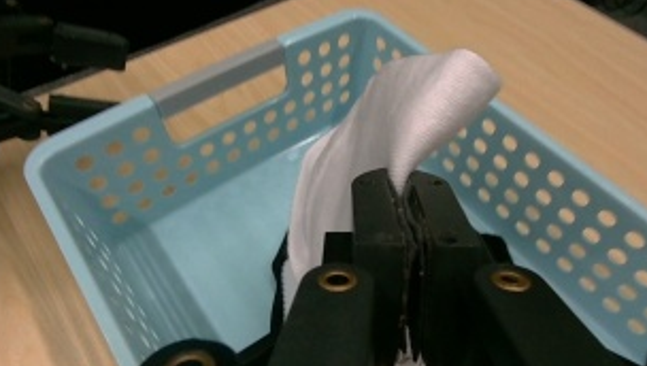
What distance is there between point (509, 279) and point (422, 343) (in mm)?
20

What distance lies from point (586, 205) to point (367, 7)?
295 millimetres

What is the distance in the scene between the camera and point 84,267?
7.28 inches

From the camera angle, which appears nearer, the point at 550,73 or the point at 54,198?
the point at 54,198

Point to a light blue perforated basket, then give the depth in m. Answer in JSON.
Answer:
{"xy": [147, 203], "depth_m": 0.278}

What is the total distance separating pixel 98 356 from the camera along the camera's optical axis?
0.816 feet

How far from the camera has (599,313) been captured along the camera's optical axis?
0.242 metres

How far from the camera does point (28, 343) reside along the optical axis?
254 millimetres

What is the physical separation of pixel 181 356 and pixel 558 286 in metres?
0.253

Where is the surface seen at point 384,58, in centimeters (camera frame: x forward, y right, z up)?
(29.4, 3.9, 8.0)

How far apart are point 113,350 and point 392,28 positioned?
0.225 metres

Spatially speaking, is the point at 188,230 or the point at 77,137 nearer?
the point at 77,137

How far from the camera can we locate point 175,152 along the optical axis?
0.267 metres

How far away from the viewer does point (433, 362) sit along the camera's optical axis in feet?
0.264

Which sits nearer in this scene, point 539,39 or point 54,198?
point 54,198

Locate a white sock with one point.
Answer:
(384, 126)

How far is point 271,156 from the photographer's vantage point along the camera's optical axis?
318 millimetres

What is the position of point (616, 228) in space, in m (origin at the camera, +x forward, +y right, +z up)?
(0.210, 0.139, -0.022)

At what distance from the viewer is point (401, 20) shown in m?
0.424
